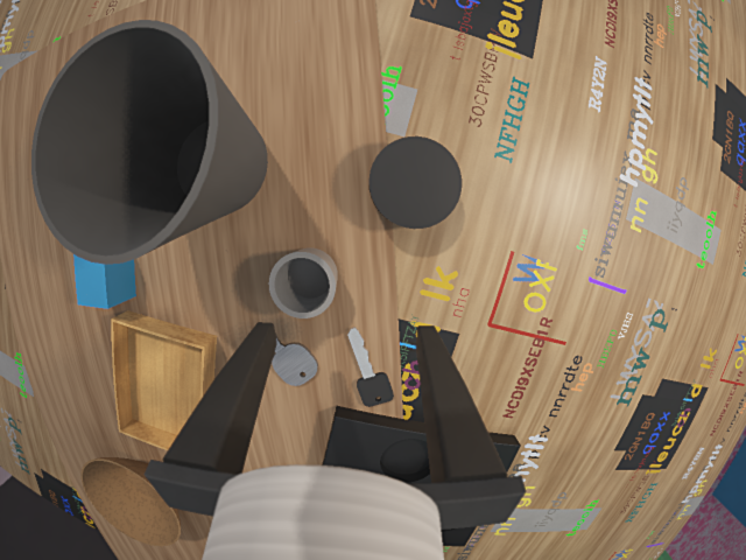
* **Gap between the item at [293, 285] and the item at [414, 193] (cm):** 3.7
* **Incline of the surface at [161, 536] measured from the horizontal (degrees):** 60
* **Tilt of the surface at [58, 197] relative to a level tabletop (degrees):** 83
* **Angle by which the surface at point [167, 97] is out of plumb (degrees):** 7
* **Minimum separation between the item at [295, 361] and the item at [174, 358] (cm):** 3.0
